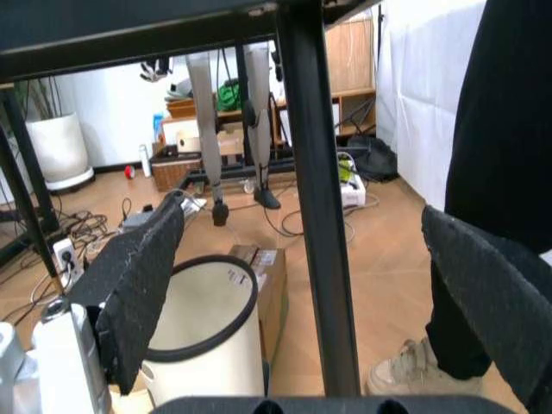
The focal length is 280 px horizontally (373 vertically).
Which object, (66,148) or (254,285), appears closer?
(254,285)

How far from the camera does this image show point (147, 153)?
2.580 metres

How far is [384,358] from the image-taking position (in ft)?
2.855

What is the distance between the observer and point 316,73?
0.262 meters

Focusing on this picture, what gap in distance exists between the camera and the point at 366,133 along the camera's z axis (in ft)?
7.646

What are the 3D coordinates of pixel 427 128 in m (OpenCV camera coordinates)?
(0.766, -0.298, 1.389)

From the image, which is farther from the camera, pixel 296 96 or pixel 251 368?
pixel 251 368

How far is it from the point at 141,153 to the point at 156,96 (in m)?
0.436

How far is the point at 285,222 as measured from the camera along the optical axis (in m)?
1.627

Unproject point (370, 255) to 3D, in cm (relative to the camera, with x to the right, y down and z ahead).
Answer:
(44.2, 16.4, 128.5)

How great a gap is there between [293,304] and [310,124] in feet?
2.935

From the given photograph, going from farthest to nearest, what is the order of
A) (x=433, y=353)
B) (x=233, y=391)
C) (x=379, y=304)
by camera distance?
1. (x=379, y=304)
2. (x=433, y=353)
3. (x=233, y=391)

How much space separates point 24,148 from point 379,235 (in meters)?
2.141

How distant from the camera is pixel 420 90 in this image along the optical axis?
143.2 centimetres

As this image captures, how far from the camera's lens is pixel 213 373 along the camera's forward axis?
40.8 cm

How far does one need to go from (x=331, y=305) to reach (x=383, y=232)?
3.913ft

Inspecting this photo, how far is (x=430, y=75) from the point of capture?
132.3 cm

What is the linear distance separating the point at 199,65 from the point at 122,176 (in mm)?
2021

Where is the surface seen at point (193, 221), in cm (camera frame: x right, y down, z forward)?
(-51.5, 6.1, 177.2)

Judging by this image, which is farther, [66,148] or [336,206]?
[66,148]

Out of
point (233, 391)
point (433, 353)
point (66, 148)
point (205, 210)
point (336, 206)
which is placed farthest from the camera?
point (66, 148)

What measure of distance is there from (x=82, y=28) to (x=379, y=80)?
7.076 ft

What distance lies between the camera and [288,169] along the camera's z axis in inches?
80.75
